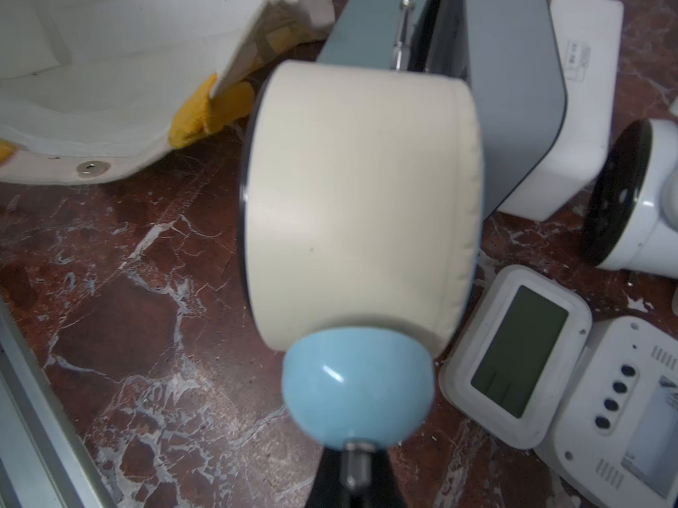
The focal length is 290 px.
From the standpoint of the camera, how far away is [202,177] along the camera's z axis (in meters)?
0.264

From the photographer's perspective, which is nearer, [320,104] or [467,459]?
[320,104]

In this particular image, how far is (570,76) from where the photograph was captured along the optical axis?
0.542 ft

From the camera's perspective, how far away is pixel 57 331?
234mm

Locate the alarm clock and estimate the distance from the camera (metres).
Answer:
(359,198), 0.060 metres

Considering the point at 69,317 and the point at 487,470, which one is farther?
the point at 69,317

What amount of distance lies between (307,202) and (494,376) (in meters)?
0.151

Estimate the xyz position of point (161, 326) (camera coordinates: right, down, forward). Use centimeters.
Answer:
(-13.4, 5.1, 22.3)

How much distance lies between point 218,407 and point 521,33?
0.880ft

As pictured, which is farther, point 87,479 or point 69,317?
point 69,317

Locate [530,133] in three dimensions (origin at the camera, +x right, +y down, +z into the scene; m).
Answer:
(0.088, -0.052, 0.128)

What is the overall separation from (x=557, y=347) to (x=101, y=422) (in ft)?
0.976

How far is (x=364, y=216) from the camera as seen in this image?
60mm

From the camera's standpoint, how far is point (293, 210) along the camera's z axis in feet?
0.199

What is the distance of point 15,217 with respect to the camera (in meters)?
0.279

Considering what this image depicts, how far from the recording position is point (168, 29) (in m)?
0.290

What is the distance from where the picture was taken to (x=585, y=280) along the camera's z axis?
190 millimetres

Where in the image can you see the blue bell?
(357, 386)

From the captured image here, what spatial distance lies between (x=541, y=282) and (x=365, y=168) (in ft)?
0.523
